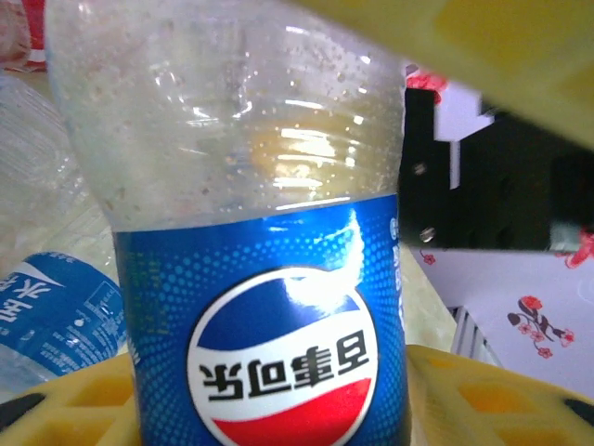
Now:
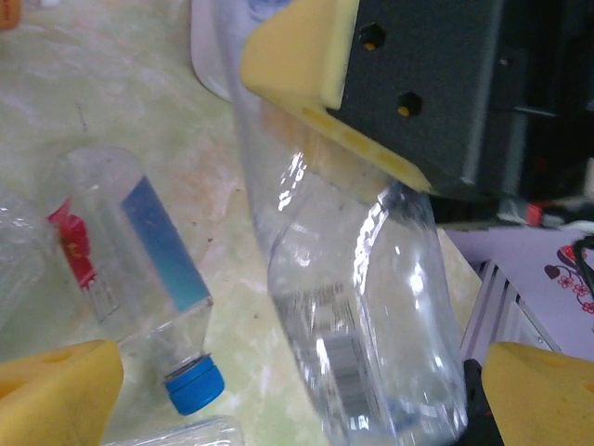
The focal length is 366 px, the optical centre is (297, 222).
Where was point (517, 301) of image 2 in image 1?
[484, 344]
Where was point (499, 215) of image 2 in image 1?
moved
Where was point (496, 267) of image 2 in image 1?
[466, 313]
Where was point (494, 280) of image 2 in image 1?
[466, 324]
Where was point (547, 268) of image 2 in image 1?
[509, 315]
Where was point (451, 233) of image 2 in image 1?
[429, 280]
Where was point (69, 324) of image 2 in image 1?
hidden
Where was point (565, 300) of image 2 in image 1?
[524, 345]
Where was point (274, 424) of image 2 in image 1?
hidden
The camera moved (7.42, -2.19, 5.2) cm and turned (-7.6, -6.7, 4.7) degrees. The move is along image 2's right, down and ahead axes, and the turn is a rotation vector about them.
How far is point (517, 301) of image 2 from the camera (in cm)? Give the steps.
In image 1: (484, 344)
Lens distortion: small
Corrected for the turn = (484, 344) rotated by (7.6, 6.7, -4.7) degrees = (542, 281)
Disparity in x = 542 - 517 = 25 px
Pixels from centre = 542 - 297 = 245 px
Depth = (focal length × move right - pixels from centre × move ahead) / disparity = (366 × 7.42 - 245 × 5.2) / 25 = (2715.72 - 1274) / 25 = 1441.72 / 25 = 57.7 cm
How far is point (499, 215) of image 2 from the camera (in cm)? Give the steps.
In image 1: it moved, so can't triangulate
Estimated depth ≈ 9.8 cm
